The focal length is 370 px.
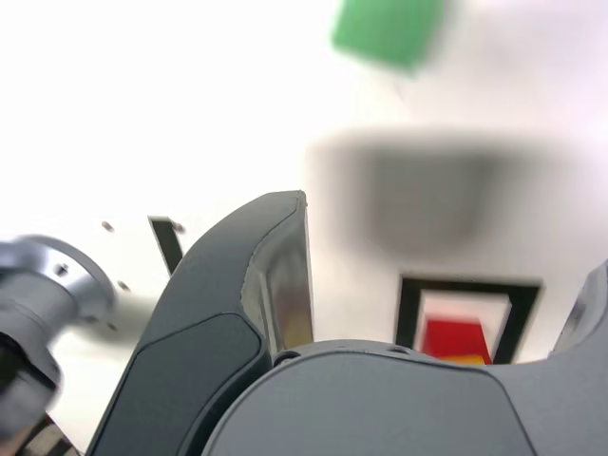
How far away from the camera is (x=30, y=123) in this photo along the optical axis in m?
0.257

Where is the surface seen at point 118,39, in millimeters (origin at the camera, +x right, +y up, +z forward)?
(-106, 110, 213)

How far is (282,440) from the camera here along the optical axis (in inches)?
2.04

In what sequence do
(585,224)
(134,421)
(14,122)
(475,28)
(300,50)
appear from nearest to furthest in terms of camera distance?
(134,421), (475,28), (300,50), (585,224), (14,122)

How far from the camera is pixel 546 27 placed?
173 millimetres

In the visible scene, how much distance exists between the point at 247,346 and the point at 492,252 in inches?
8.89

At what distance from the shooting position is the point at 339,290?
29.1 cm

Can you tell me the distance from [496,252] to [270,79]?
0.599ft

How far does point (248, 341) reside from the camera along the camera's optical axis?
2.72 inches

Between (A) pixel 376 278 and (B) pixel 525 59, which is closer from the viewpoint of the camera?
(B) pixel 525 59

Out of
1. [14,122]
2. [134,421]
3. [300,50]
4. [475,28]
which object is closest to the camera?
[134,421]

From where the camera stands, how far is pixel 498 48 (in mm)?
181

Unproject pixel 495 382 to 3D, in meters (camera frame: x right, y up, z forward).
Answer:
(0.029, -0.023, 0.055)

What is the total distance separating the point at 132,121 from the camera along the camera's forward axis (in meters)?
0.241

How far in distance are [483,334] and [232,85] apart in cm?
24.6

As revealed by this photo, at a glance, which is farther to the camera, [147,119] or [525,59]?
[147,119]

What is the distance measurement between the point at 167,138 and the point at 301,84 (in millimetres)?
98

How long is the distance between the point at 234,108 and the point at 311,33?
0.063m

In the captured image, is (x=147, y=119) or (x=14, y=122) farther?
(x=14, y=122)

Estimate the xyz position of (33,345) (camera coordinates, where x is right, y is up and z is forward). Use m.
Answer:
(-0.208, -0.091, 0.286)

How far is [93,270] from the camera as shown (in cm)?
32.5

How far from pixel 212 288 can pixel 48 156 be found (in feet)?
0.854

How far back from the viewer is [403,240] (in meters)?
0.255
